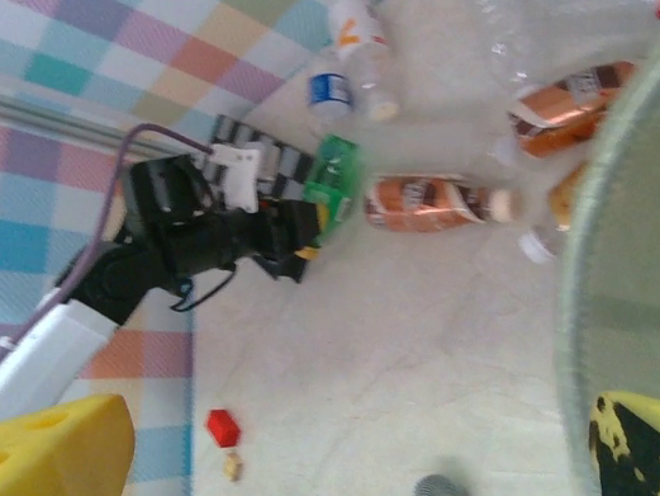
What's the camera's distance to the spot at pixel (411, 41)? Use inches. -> Depth: 25.1 inches.
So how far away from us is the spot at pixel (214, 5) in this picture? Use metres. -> About 0.721 metres.
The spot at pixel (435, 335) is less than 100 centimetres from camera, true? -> yes
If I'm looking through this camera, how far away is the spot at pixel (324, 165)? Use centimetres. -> The depth is 64.0 centimetres.
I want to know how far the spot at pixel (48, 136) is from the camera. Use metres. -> Somewhere near 0.947 metres.
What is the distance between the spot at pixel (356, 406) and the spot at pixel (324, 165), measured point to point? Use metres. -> Around 0.303 metres, point to point.
